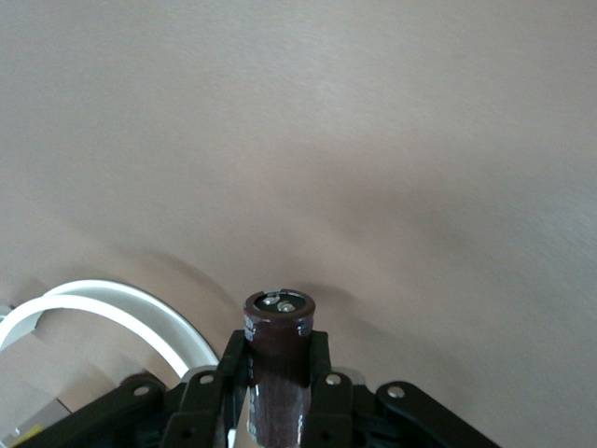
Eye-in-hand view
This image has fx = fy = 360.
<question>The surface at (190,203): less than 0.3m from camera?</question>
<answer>yes</answer>
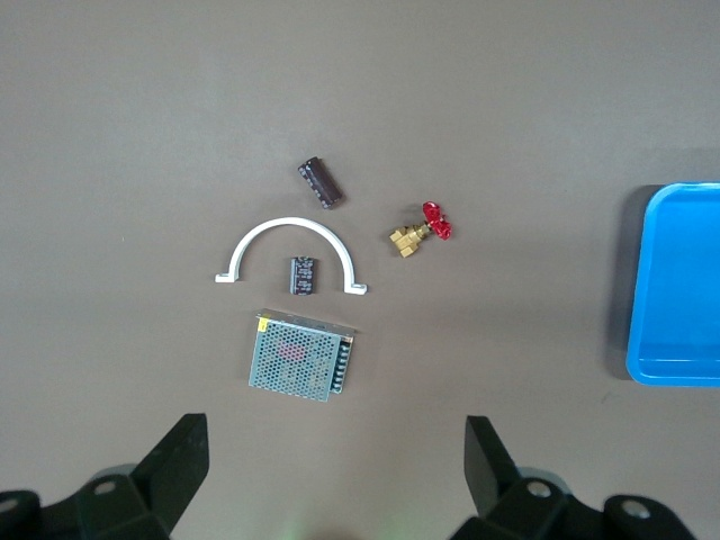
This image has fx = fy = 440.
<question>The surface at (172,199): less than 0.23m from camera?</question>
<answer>no</answer>
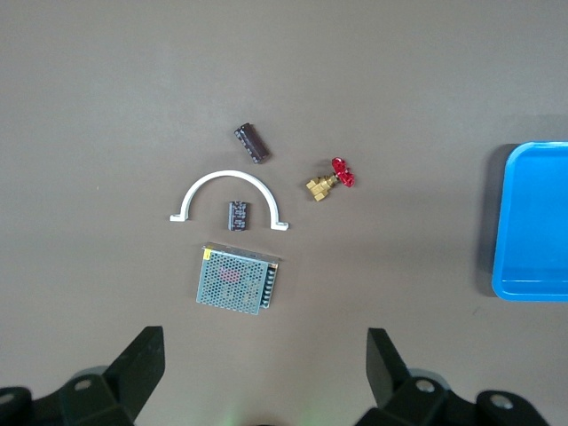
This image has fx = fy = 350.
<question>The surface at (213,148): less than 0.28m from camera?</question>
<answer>no</answer>
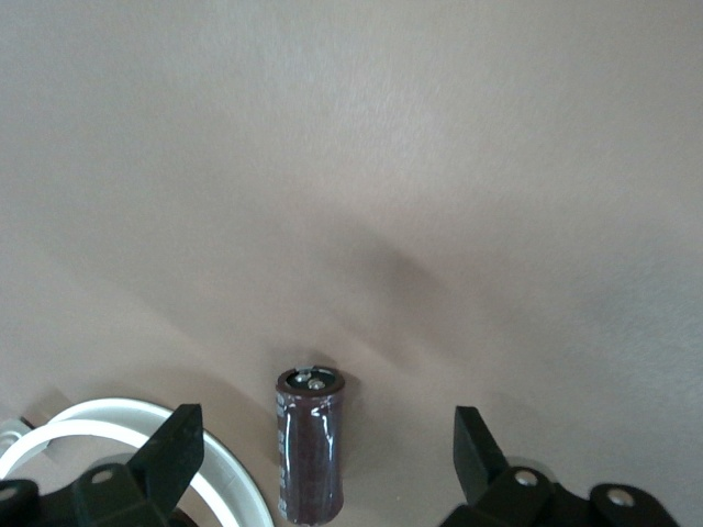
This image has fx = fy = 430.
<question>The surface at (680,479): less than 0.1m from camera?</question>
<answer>no</answer>
